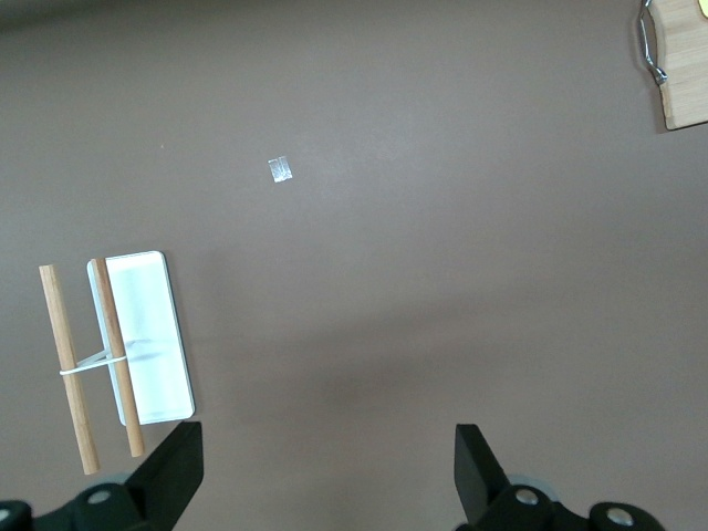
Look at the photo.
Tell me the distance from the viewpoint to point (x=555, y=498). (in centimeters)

60.5

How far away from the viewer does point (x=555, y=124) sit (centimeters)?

56.1

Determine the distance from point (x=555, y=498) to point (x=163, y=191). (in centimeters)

69.6

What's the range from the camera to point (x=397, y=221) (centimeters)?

57.6

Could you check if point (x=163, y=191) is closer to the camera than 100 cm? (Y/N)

Y

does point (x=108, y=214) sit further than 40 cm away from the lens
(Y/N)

Y

